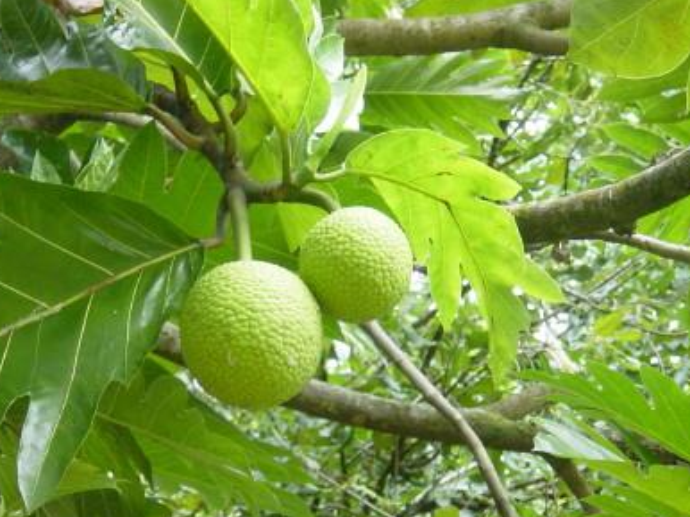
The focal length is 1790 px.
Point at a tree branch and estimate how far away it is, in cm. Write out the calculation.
Location: (404, 412)
Opposite edges: (158, 351), (533, 433)
Size in the image = sqrt((533 - 158)^2 + (433 - 351)^2) = 384 px
True size: about 46.3 cm
Depth = focal length * true size / size in the image = 1790 * 46.3 / 384 = 215.8 cm
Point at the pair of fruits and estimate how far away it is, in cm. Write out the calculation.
Location: (286, 306)
Opposite edges: (192, 372), (403, 233)
Size in the image = sqrt((403 - 192)^2 + (372 - 233)^2) = 253 px
True size: about 21.5 cm
Depth = focal length * true size / size in the image = 1790 * 21.5 / 253 = 152.1 cm
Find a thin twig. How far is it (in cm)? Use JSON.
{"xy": [506, 500], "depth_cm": 192.9}
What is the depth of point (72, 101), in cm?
153.5
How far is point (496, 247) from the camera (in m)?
1.666
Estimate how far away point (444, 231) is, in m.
1.680
